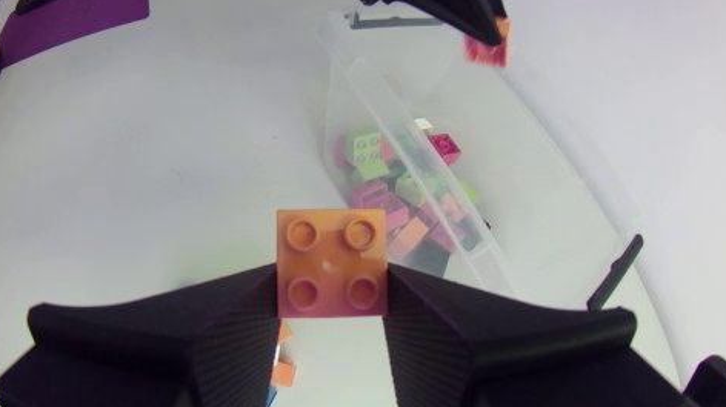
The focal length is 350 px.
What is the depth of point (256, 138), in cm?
39.1
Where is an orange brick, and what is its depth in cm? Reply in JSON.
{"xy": [329, 240], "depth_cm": 9.2}
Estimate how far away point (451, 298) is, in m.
0.062
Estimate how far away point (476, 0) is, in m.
0.163
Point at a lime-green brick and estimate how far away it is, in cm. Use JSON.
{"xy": [363, 149], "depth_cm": 27.9}
